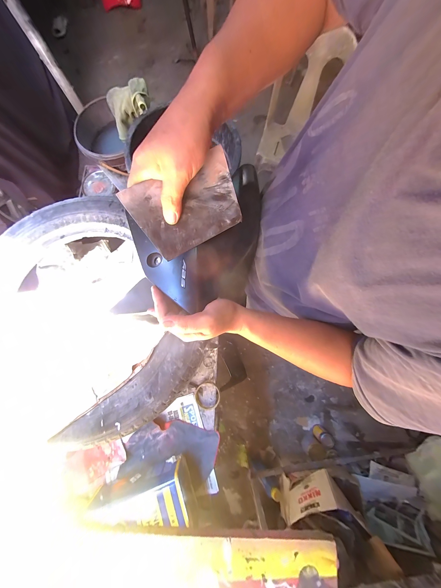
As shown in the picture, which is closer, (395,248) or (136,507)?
(395,248)

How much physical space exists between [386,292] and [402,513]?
163.3cm

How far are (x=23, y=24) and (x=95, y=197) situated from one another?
43.84 inches

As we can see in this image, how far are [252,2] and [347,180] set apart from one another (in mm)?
212

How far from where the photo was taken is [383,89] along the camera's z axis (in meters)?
0.17

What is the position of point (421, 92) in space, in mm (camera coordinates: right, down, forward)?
(150, -150, 147)

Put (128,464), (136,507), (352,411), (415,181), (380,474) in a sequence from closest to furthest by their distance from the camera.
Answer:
(415,181)
(136,507)
(128,464)
(380,474)
(352,411)

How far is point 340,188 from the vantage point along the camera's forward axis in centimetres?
22.6

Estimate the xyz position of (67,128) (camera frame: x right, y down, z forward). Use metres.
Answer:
(-1.244, -1.341, 1.561)

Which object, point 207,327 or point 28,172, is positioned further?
point 28,172

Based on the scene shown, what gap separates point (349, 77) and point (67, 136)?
2.23 meters

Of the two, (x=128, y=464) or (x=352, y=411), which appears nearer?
(x=128, y=464)

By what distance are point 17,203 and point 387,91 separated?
187.2cm

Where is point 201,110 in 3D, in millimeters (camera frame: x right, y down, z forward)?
(-20, -188, 199)

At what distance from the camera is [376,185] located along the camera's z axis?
174 millimetres

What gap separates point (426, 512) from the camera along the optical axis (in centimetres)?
101.5

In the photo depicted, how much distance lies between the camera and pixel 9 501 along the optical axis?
2.138 ft

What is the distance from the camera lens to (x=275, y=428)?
1.29 m

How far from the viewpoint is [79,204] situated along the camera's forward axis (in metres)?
0.56

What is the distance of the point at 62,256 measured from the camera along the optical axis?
606mm

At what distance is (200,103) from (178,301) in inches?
8.60

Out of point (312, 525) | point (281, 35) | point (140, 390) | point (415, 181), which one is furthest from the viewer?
point (312, 525)

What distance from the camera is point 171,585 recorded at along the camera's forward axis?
0.61 m
